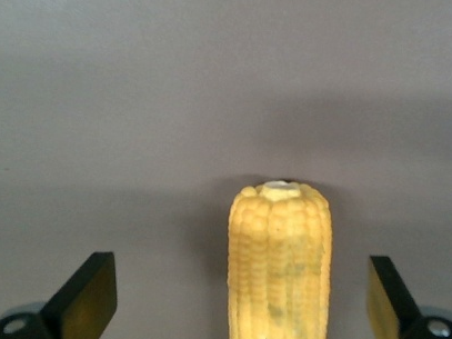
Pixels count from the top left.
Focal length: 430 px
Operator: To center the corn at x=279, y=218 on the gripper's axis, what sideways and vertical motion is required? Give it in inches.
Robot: You'd go 0.5 in right and 0.2 in up.
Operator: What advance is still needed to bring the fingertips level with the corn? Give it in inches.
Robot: Around 1.4 in forward.
